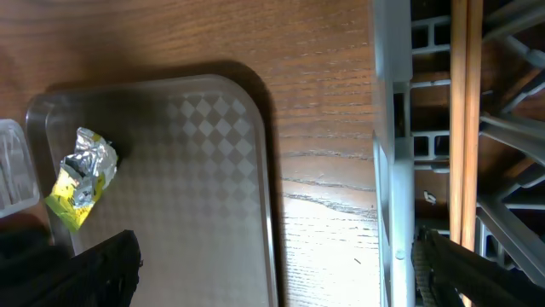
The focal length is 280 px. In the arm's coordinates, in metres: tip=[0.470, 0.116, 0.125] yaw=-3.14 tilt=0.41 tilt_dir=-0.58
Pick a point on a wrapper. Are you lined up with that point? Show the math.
Wrapper: at (88, 170)
Going straight down, the gripper lands at: (329, 164)
Gap right in the image ≈ -0.237 m
Gap up in the image ≈ -0.024 m
Image right, in the arm's axes = (cos(yaw), sin(yaw)) = (cos(-3.14), sin(-3.14)) = (-1.000, -0.002)
Image up, in the arm's axes = (-sin(yaw), cos(yaw)) = (0.002, -1.000)
Move = gap right × image right + gap up × image up = -0.237 × (-1.000, -0.002) + (-0.024) × (0.002, -1.000) = (0.237, 0.024) m
New position = tip + move = (0.470, 0.116) + (0.237, 0.024) = (0.707, 0.140) m
Length of the move = √(0.237² + 0.024²) = 0.238 m
Lined up (within 0.02 m)? 0.238 ≥ 0.02, so no
